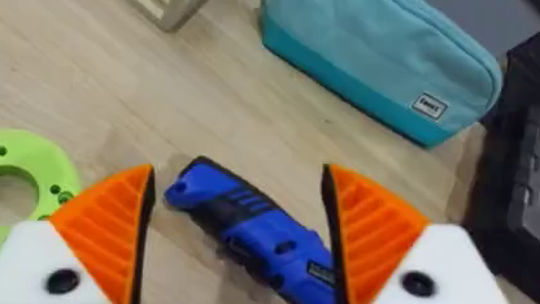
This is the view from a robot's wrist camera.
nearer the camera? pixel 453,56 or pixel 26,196 Pixel 26,196, it seems.
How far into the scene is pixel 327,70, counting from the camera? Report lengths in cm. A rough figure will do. Depth: 44 cm.
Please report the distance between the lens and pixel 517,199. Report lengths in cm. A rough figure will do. 44 cm or so.
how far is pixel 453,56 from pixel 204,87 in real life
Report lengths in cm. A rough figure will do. About 21 cm, straight-line.
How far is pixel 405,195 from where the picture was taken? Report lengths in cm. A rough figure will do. Approximately 45 cm.
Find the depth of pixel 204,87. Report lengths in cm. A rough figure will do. That's 39 cm.
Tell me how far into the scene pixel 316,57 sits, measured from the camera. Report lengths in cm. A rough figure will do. Looks like 43 cm.
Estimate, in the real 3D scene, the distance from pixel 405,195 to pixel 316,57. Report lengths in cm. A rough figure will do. That's roughly 15 cm.
